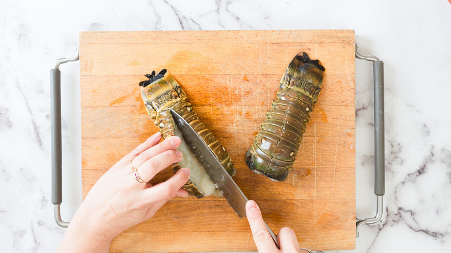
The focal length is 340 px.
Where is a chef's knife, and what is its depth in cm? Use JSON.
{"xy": [214, 168], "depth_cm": 47.6}
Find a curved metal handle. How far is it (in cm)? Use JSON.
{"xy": [376, 136], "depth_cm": 51.1}
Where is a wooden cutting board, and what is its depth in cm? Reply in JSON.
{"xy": [235, 122], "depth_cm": 50.5}
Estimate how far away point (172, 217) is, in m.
0.509
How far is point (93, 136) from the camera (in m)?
0.502
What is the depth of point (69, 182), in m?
0.534
